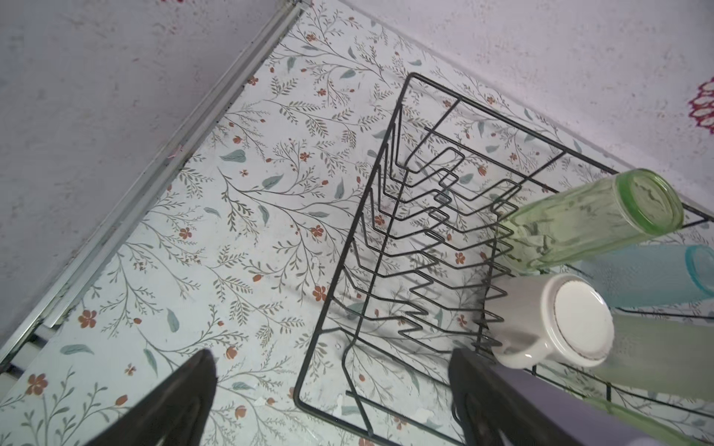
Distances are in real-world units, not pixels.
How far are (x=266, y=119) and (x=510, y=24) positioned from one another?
0.433 meters

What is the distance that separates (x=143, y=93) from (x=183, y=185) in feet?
0.382

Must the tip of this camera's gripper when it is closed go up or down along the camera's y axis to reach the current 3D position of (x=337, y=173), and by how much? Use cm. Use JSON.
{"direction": "up", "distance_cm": 11.6}

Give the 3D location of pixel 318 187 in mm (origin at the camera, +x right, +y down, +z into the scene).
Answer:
(-26, -45, 354)

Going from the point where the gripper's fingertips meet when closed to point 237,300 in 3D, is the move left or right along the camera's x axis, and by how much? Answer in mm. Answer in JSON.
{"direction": "left", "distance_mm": 116}

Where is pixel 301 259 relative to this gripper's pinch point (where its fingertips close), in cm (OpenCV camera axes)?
(-4.4, -0.5, 22.9)

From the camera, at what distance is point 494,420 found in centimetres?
7.2

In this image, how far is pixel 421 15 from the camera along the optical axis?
460mm

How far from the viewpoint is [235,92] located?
1.246ft

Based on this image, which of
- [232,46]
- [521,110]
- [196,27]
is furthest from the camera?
[521,110]

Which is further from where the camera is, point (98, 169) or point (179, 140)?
point (179, 140)

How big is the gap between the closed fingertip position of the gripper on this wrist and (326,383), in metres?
0.231

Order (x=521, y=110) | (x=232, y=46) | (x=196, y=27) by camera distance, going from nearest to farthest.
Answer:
(x=196, y=27), (x=232, y=46), (x=521, y=110)

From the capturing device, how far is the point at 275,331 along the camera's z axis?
29.4cm

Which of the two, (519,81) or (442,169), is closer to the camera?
(442,169)

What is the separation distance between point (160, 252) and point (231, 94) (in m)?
0.235

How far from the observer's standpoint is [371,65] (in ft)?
1.433

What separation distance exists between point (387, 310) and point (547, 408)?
165 mm

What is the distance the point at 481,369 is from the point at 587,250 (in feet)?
0.919

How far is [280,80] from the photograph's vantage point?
1.296 ft

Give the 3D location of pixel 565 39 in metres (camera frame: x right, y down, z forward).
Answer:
(0.373, -0.274, 0.404)

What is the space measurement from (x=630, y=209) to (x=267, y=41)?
513 millimetres

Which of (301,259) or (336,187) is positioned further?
(336,187)

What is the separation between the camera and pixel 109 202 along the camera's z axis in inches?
13.11

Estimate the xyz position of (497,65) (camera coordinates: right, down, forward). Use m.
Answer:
(0.308, -0.276, 0.474)

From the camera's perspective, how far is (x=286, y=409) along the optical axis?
10.80 inches

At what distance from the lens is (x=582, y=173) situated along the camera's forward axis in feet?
1.468
